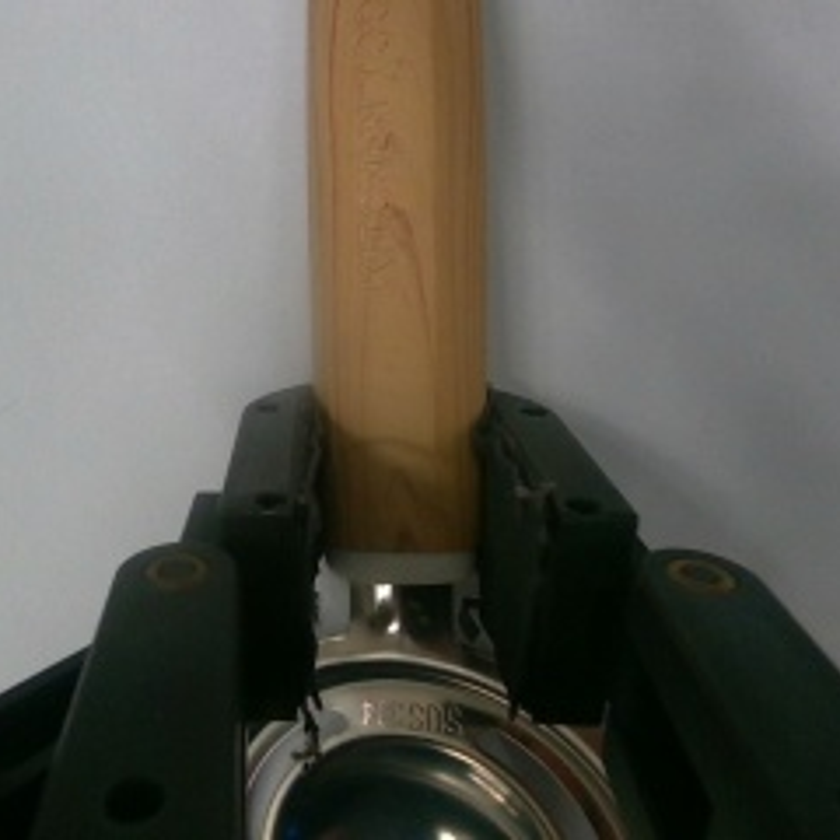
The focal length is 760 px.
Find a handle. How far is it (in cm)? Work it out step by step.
Position in the image: (400, 264)
Edge pixels: (313, 276), (484, 276)
Size in the image = 484 - 313 = 171 px
True size: about 2.0 cm
Depth = focal length * true size / size in the image = 760 * 2.0 / 171 = 8.9 cm
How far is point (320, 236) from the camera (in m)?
0.088
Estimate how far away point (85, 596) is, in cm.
12.1
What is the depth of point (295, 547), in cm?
7.5
